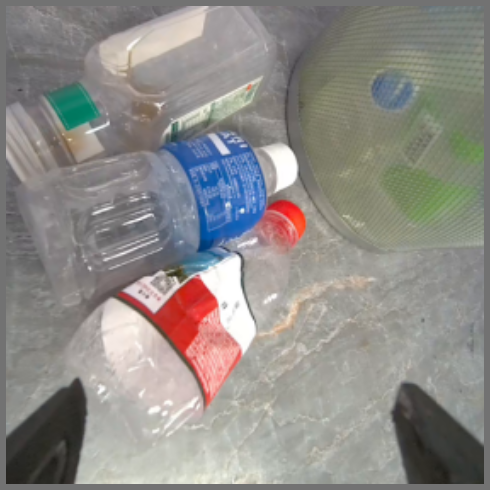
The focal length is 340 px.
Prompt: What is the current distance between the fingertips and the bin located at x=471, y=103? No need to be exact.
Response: 18 centimeters

